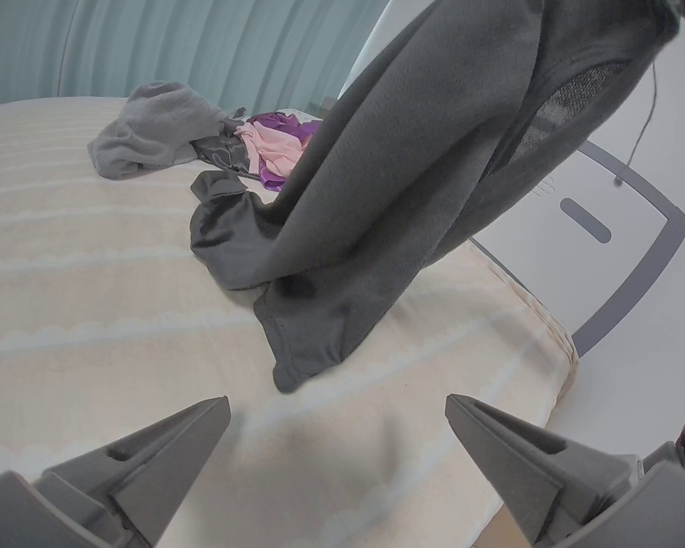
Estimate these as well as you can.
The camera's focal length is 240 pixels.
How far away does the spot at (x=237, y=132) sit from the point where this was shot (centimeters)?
The spot at (x=237, y=132) sits about 39.7 centimeters away.

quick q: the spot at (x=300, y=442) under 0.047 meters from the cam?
No.

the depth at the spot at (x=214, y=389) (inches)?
4.6 inches, roughly.

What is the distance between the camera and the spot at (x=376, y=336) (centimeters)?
21.1 centimeters from the camera.

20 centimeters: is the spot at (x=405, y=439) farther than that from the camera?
No.

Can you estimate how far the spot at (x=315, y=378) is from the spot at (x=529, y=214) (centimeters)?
That's roughly 69.4 centimeters.

